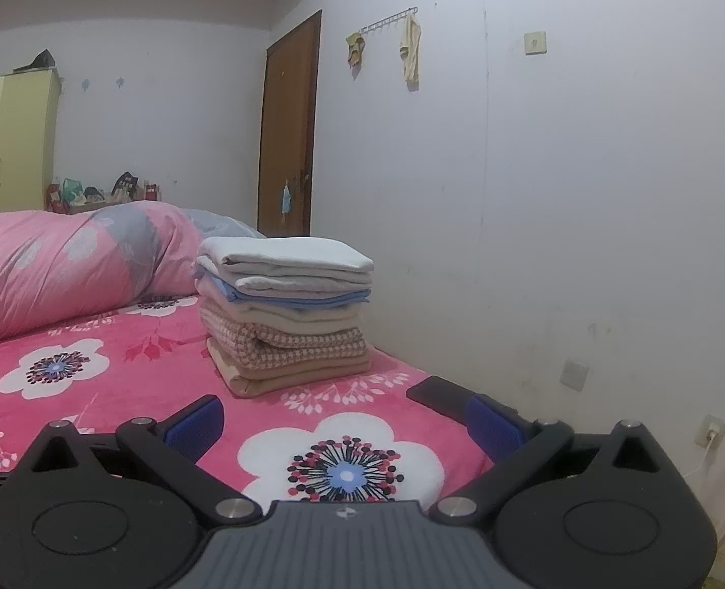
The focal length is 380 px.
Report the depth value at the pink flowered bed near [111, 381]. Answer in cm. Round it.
52
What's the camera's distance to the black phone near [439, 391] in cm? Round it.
55
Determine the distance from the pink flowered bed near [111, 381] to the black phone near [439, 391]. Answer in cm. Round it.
54
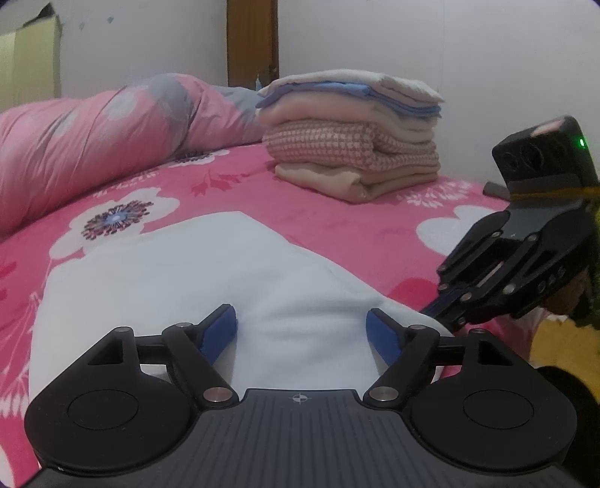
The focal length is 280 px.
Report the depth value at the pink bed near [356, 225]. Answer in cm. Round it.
33
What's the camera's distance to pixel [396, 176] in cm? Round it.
42
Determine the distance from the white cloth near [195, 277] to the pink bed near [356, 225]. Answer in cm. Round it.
21
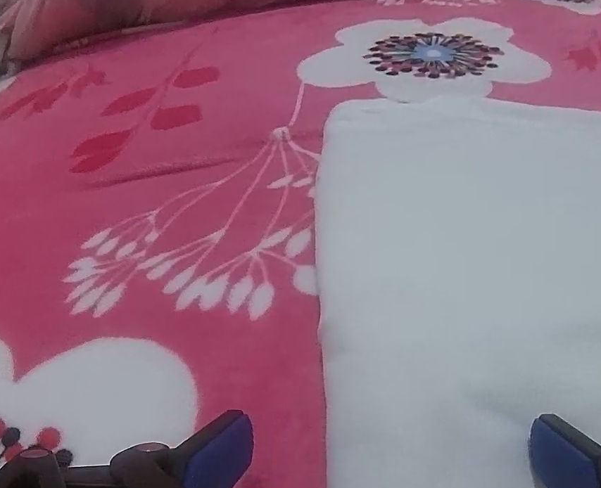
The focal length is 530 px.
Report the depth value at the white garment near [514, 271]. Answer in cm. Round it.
19
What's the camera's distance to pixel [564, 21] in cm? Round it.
57
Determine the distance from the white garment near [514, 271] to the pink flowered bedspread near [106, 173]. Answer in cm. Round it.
28
